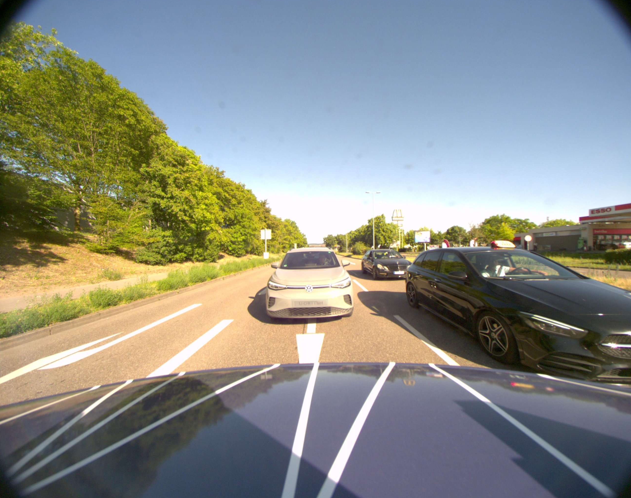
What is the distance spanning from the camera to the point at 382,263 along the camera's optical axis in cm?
1066

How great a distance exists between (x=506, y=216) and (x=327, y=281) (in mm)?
79595

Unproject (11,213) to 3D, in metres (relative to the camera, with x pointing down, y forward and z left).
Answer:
(-1.60, 10.05, 13.48)

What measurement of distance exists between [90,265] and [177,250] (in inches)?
215

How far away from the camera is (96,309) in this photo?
5.71m

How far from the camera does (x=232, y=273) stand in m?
14.6

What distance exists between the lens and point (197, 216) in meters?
15.4

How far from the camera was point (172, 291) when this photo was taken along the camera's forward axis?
8524 mm

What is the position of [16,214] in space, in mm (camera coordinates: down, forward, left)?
(-1543, 10151, 13433)

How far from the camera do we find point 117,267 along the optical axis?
12642mm

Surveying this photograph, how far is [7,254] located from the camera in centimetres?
954

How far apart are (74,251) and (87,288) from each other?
486 cm

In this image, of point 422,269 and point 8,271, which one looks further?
point 8,271

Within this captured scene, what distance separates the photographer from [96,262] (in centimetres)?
1207

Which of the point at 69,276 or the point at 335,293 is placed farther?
the point at 69,276

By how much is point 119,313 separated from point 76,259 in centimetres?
882

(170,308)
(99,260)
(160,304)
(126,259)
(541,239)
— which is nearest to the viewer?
(170,308)

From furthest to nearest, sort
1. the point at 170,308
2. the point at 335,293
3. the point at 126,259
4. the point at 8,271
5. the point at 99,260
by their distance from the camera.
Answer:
the point at 126,259 → the point at 99,260 → the point at 8,271 → the point at 170,308 → the point at 335,293

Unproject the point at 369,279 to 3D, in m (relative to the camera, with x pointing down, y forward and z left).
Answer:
(1.62, 11.97, -2.88)

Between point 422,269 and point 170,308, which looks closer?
point 422,269

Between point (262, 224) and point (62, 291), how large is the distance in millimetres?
31852

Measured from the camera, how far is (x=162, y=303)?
25.5 ft

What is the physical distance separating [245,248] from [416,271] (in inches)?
1132
